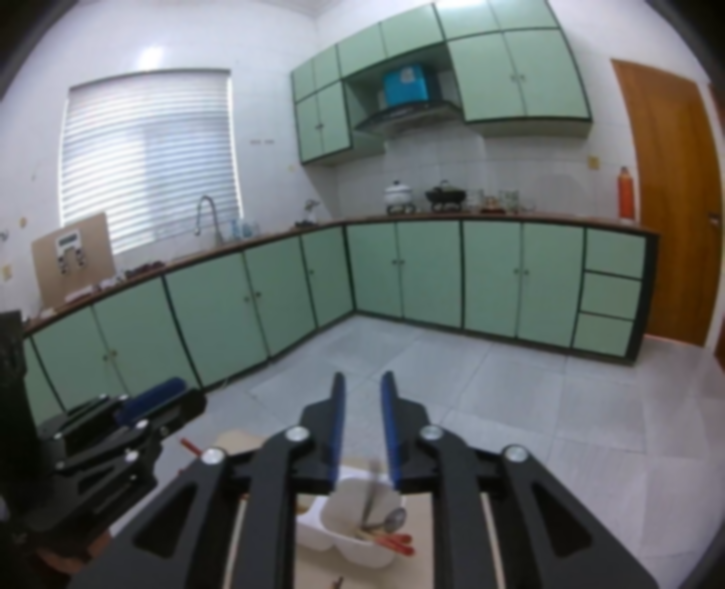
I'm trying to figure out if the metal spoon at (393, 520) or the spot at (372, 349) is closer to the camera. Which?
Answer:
the metal spoon at (393, 520)
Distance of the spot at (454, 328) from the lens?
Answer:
1.82 metres
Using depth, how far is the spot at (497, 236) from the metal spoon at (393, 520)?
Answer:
1.53 metres
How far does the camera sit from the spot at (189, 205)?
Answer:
1.62 metres
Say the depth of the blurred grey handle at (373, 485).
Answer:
0.24 metres
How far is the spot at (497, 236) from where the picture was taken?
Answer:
1.39 metres
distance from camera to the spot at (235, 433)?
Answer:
0.47 metres
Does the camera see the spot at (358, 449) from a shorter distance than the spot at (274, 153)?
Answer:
yep
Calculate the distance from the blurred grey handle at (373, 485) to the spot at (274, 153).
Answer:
2.51 metres
